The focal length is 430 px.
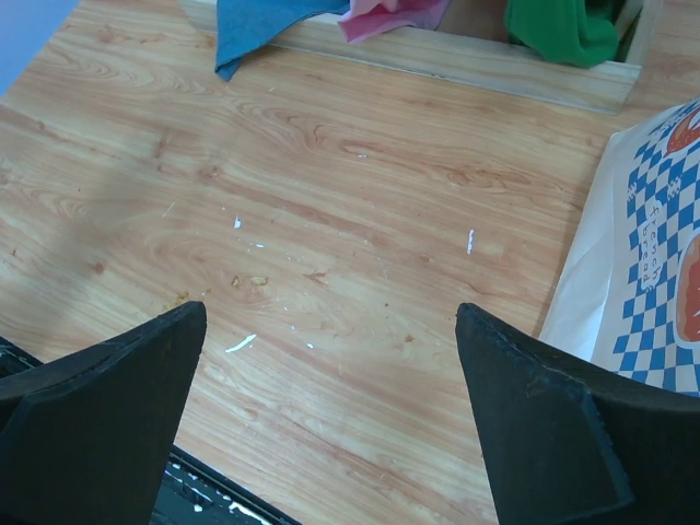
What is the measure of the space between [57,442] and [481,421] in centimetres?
10.4

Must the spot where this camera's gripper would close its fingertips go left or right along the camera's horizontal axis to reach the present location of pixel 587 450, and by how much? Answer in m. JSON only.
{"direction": "right", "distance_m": 0.046}

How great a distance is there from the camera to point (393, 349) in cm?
39.5

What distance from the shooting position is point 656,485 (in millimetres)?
58

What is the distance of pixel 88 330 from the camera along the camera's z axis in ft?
1.52

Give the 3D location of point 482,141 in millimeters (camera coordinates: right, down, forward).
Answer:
(147, -128, 458)

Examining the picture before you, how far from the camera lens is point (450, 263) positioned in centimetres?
41.6

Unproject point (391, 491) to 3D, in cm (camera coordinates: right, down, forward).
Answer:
(3.7, 19.4, 35.3)

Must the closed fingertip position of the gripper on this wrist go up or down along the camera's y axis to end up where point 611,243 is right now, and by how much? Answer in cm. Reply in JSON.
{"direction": "up", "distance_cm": 3.2}

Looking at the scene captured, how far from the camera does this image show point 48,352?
0.46m

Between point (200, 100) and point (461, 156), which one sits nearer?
point (461, 156)

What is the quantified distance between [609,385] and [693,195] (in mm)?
204

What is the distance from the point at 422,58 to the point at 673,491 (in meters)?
0.50

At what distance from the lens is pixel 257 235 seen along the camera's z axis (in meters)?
0.47

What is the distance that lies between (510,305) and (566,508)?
1.084ft

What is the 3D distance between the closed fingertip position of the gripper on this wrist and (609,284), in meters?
0.23

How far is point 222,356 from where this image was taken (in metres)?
0.42

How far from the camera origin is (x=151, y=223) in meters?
0.50

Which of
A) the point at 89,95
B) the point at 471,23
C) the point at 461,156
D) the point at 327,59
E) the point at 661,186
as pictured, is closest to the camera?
the point at 661,186

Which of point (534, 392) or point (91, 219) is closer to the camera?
point (534, 392)

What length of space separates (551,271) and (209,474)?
0.37 meters

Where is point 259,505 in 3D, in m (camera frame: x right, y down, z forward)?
(-0.076, 0.215, 0.368)

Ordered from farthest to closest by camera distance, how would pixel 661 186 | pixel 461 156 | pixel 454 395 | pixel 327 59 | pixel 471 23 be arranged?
1. pixel 327 59
2. pixel 471 23
3. pixel 461 156
4. pixel 454 395
5. pixel 661 186

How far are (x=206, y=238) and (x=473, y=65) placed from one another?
1.151ft

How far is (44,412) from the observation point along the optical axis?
71mm

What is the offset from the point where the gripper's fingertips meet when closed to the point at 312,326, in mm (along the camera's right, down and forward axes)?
(-28, 46, 269)

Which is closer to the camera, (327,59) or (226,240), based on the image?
(226,240)
